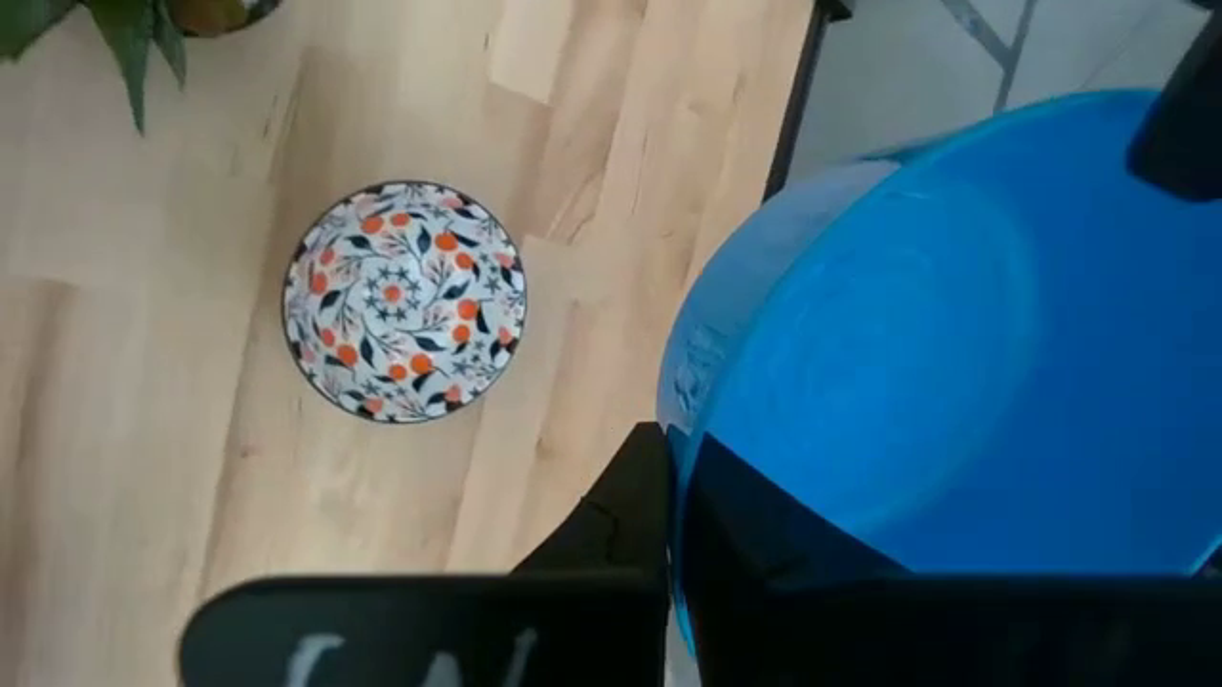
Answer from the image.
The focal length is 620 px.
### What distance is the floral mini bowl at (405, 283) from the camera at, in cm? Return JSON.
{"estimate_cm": 34.8}

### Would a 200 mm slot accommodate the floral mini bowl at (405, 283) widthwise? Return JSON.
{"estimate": true}

